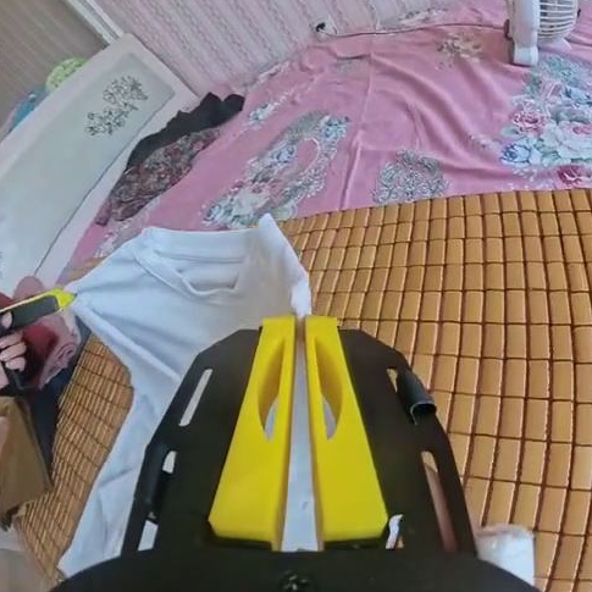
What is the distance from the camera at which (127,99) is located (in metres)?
1.29

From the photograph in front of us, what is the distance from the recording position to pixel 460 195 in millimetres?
416

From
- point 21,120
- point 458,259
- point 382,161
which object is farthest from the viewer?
point 21,120

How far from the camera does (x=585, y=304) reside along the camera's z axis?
0.26 metres

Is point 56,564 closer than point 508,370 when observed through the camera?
No

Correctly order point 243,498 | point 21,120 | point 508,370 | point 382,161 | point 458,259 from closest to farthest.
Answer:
1. point 243,498
2. point 508,370
3. point 458,259
4. point 382,161
5. point 21,120

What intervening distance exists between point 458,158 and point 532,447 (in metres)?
0.40

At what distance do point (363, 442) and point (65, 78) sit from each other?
1.81 metres

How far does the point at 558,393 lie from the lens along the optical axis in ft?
0.79

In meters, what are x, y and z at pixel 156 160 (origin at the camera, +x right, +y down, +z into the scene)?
(-0.452, -0.445, 1.022)

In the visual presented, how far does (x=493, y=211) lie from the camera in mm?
375

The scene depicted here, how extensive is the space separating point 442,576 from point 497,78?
743 millimetres

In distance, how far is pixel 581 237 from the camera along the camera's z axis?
0.974 feet

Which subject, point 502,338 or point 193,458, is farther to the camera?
point 502,338

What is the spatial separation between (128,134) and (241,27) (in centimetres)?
66.4

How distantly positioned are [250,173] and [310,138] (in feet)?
0.51

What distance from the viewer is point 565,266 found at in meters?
0.29

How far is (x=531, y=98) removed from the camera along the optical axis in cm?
44.4

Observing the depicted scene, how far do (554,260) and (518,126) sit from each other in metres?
0.26

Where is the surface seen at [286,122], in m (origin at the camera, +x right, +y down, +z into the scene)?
(-0.026, -0.445, 0.822)

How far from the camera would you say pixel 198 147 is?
1.01 metres

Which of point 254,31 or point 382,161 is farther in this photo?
point 254,31

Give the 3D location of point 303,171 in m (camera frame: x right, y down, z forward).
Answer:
(0.014, -0.241, 0.639)
